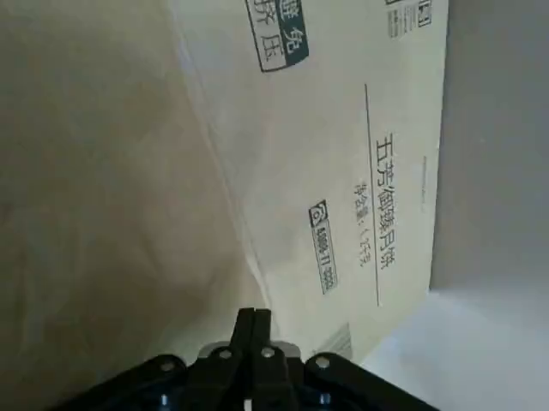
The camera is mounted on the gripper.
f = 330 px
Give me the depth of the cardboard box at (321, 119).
0.181m

